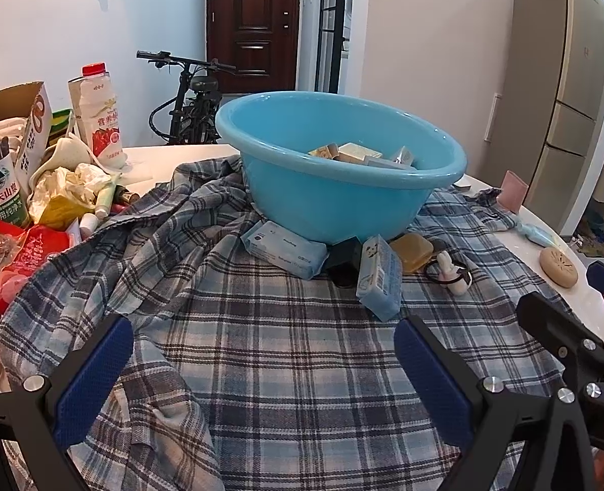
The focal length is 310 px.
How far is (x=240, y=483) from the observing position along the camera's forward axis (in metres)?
0.155

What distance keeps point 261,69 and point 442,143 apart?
12.796ft

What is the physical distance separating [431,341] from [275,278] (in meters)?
0.226

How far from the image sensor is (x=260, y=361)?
0.235 metres

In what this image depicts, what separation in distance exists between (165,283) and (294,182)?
15.4 centimetres

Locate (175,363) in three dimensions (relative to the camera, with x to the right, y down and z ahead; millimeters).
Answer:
(-98, 95, 220)

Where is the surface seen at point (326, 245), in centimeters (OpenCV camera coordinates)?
(2.6, 0.0, 33.4)

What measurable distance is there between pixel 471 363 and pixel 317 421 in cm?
15.5

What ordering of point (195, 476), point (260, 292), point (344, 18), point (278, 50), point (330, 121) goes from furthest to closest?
1. point (278, 50)
2. point (344, 18)
3. point (330, 121)
4. point (260, 292)
5. point (195, 476)

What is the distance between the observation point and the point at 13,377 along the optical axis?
13.2 cm

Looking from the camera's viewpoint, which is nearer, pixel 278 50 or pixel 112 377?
pixel 112 377

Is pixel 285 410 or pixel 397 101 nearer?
pixel 285 410

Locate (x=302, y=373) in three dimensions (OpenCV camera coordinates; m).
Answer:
(0.003, 0.100, 0.230)

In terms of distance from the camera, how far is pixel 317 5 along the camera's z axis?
250.8 cm

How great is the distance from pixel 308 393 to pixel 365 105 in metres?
0.423

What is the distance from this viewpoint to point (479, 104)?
1555 mm

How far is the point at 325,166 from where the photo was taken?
237 mm

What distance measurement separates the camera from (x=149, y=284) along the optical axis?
0.264 meters

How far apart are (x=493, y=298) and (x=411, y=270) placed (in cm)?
10.9

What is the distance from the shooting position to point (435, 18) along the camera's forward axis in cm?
122.7

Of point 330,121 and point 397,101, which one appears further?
point 397,101

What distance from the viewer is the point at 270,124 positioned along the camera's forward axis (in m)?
0.431

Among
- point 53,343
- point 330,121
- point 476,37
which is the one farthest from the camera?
point 476,37
